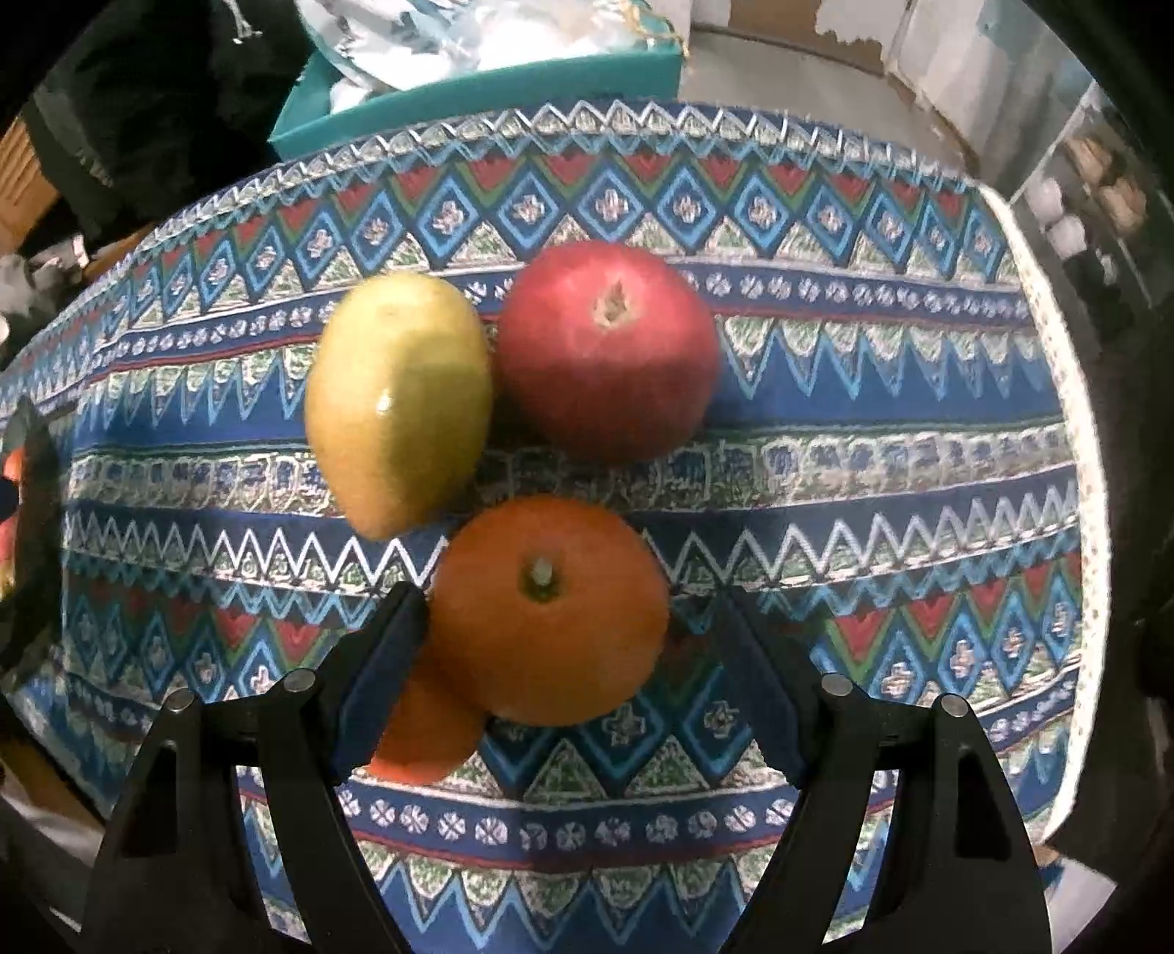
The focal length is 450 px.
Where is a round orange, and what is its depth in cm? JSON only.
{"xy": [548, 614], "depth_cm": 9.6}
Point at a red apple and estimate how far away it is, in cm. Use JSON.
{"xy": [609, 356], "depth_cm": 11.0}
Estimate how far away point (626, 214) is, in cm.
17.5
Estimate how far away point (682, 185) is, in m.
0.172
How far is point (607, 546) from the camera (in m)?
0.105
